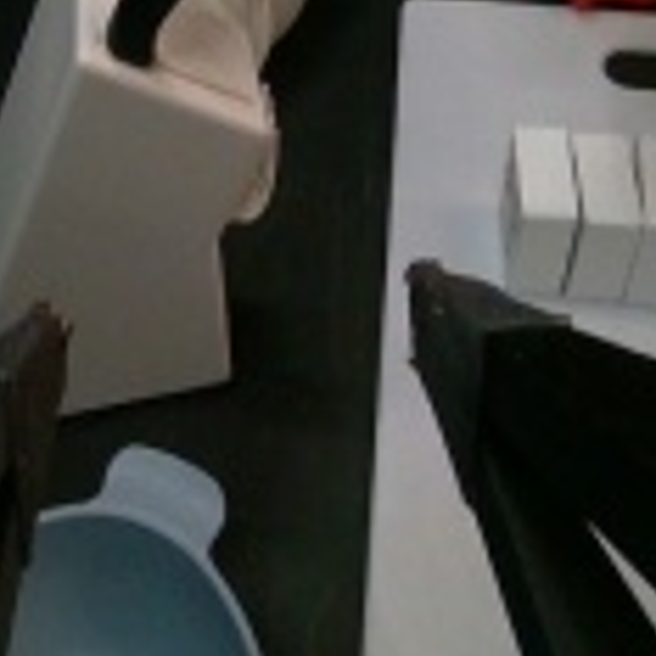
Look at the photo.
How far away from the viewer does the white knife block at (131, 114) sit? (Unit: centimetres) No need to be exact. Just the number. -> 27
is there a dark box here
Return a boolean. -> false
